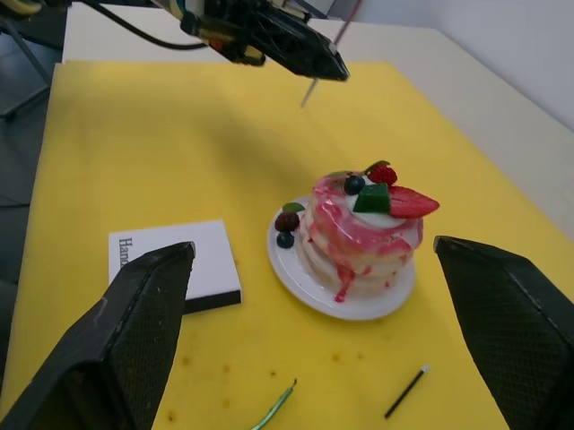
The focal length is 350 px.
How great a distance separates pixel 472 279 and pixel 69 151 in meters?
0.34

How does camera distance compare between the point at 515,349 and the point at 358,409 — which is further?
the point at 358,409

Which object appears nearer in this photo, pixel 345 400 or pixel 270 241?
pixel 345 400

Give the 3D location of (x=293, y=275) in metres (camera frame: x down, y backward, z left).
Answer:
(0.048, -0.262, -0.006)

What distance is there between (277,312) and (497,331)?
0.627ft

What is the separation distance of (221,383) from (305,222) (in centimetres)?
12.0

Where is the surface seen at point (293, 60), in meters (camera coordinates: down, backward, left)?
(-0.102, -0.235, -0.005)

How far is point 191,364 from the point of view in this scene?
21.5 cm

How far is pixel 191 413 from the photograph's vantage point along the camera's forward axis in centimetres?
19.8

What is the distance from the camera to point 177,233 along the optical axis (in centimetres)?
25.9

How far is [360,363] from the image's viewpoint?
238 millimetres

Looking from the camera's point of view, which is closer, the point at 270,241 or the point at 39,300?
the point at 39,300

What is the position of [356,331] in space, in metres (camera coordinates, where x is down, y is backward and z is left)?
(0.087, -0.255, -0.051)

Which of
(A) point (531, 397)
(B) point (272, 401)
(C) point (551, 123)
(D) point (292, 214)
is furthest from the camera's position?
(C) point (551, 123)

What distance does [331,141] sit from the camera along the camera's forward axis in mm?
402

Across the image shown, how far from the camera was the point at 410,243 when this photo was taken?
0.762ft

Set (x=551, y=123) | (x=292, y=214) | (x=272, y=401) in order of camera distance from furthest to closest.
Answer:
1. (x=551, y=123)
2. (x=292, y=214)
3. (x=272, y=401)

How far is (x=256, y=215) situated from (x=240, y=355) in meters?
0.12

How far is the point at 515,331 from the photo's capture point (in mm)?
68

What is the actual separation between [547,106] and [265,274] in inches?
26.28

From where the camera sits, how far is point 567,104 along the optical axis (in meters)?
0.61

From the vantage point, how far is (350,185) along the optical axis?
0.785ft

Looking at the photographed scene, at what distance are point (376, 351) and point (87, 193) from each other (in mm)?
255
